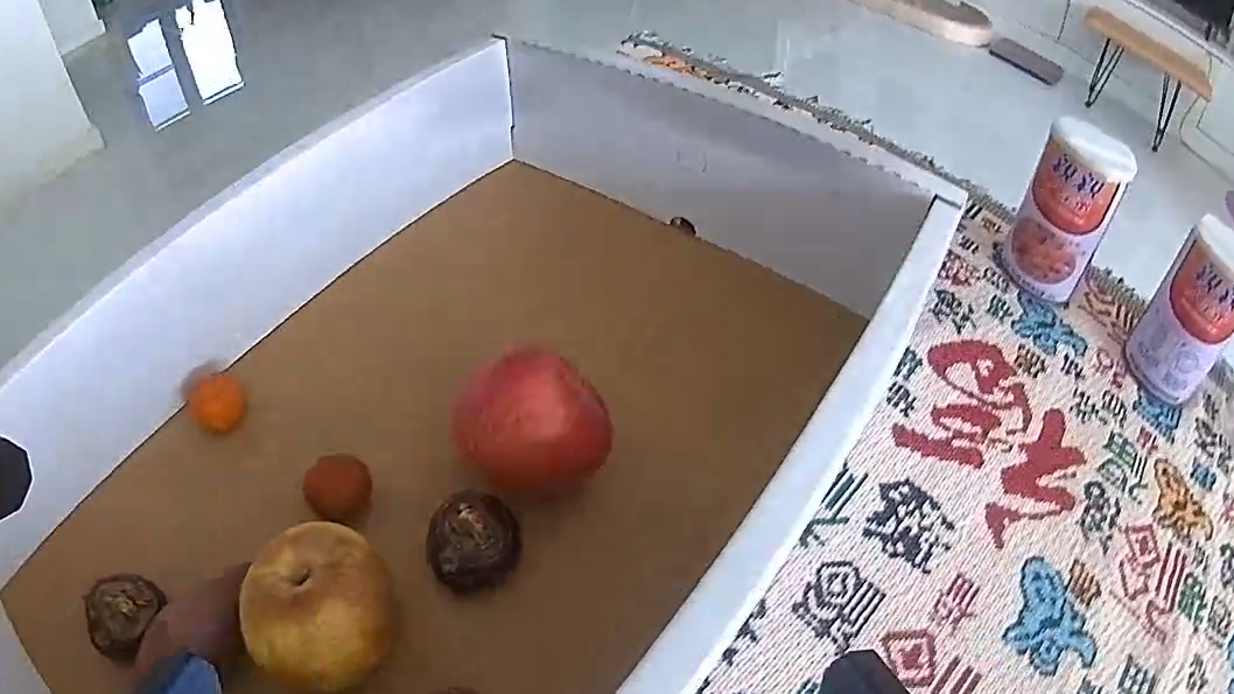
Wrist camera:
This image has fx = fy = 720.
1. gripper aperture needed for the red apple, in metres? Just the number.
0.066
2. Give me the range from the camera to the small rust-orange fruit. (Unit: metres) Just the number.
0.309
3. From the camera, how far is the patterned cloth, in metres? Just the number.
0.262
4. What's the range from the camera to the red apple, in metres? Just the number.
0.293
